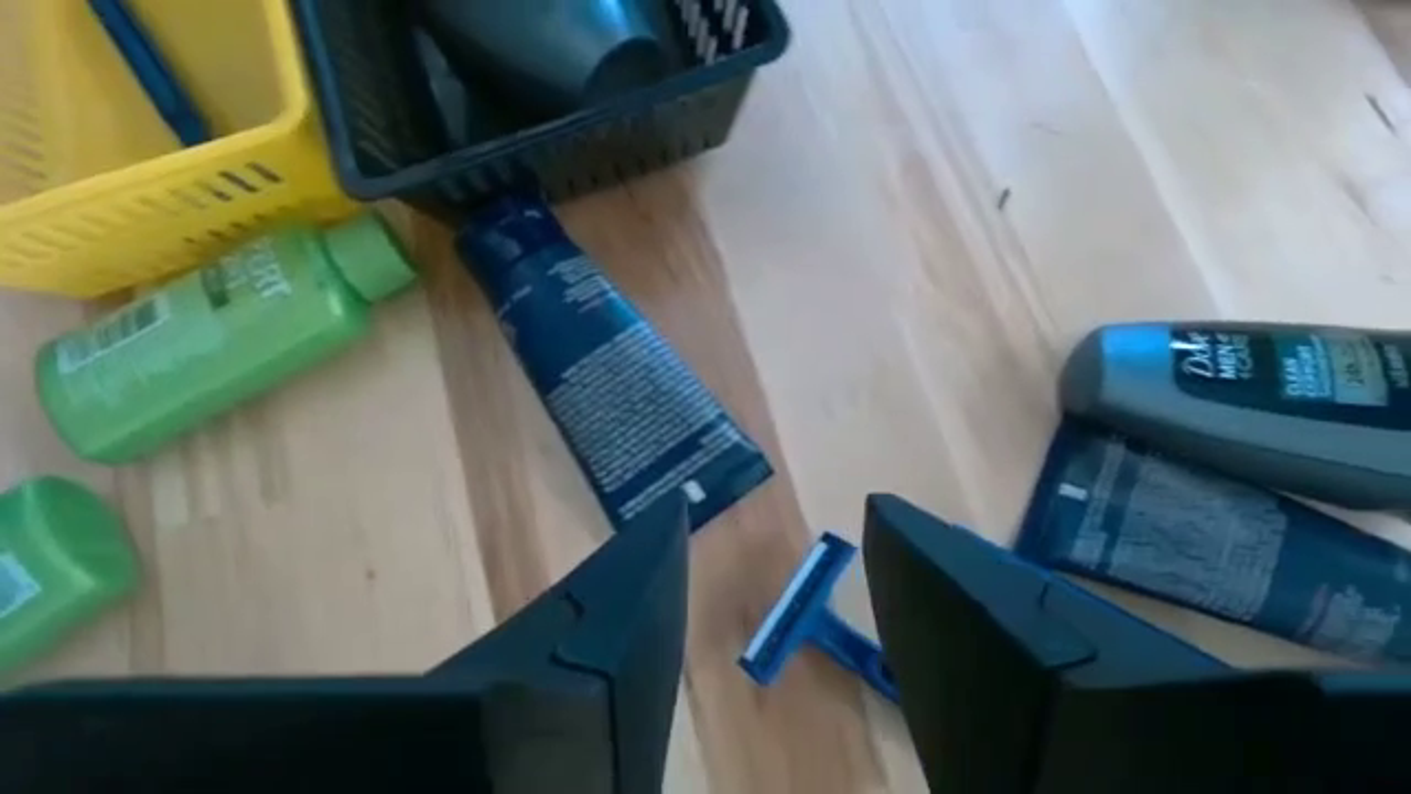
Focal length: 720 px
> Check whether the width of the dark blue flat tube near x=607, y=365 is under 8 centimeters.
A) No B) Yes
B
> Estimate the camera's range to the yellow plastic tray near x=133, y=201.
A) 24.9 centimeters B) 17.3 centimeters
B
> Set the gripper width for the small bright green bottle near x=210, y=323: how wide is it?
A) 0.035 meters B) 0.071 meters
A
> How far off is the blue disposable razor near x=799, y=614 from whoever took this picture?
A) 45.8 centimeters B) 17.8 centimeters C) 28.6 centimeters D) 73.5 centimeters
B
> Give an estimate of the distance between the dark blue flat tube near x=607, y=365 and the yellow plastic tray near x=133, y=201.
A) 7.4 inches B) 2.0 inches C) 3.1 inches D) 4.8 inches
D
